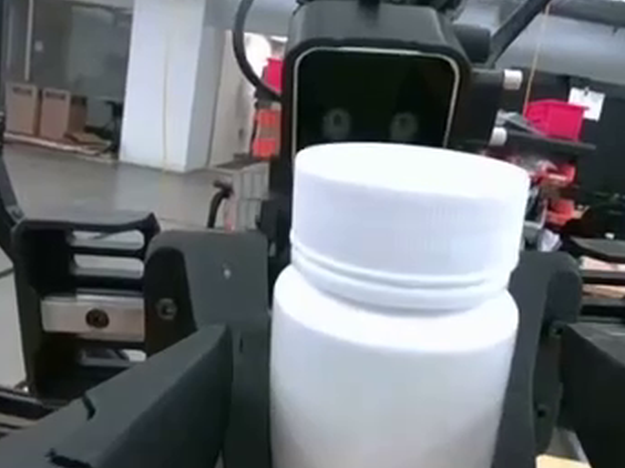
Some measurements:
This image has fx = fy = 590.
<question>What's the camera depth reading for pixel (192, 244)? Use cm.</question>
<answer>About 14.2 centimeters</answer>
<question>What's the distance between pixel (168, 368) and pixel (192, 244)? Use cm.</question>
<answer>About 6.0 centimeters</answer>
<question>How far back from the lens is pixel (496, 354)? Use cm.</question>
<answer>About 8.5 centimeters</answer>
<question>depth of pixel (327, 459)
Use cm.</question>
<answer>About 8.7 centimeters</answer>
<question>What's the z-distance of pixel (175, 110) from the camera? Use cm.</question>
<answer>About 531.7 centimeters</answer>
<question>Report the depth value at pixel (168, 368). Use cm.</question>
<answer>About 8.5 centimeters</answer>
